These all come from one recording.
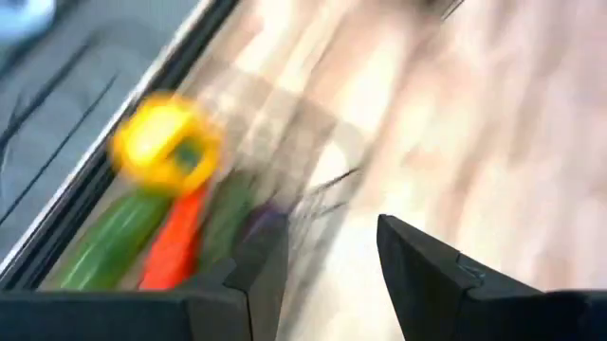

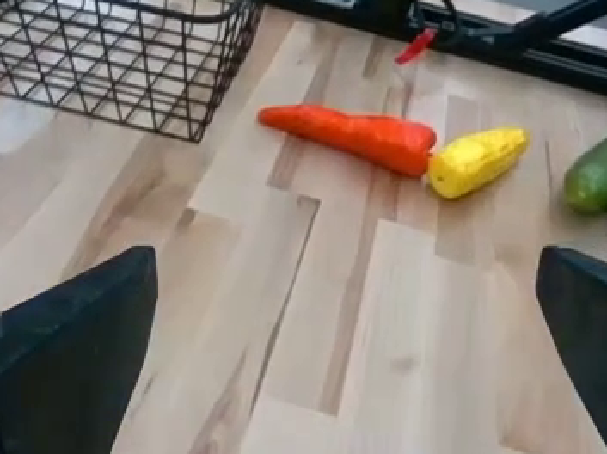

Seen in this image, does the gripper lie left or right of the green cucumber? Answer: Left.
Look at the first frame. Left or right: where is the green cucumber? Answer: Left.
